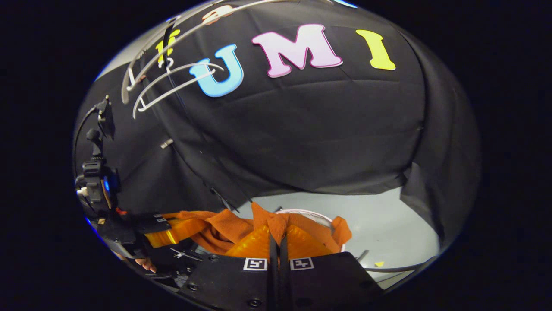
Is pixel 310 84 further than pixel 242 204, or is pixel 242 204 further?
pixel 242 204

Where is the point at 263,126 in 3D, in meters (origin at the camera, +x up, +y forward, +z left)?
(0.188, 0.684, 0.070)

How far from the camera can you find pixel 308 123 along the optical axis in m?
0.625

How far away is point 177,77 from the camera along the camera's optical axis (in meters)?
0.521

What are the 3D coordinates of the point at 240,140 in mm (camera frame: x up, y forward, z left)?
(120, 779, 214)

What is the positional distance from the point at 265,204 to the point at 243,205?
0.879 ft

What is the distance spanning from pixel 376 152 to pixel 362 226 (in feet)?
1.844

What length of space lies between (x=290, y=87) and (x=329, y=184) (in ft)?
2.443

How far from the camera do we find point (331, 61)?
0.389 m

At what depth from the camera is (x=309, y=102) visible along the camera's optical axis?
1.806ft

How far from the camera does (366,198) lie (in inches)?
33.02

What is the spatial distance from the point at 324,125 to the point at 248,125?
15.41 inches

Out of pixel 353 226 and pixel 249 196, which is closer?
pixel 353 226

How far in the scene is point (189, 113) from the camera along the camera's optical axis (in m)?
0.691

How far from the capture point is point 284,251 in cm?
8.3

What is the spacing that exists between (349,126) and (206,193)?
1245 mm

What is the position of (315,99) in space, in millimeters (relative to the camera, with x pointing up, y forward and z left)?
(294, 536, -167)

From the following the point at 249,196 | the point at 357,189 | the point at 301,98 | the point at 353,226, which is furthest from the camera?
the point at 249,196

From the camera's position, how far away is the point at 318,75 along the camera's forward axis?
45.4 centimetres

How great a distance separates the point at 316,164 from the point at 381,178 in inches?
21.00

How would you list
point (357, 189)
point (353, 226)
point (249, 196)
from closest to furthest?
1. point (353, 226)
2. point (357, 189)
3. point (249, 196)

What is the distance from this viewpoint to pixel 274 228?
116 millimetres
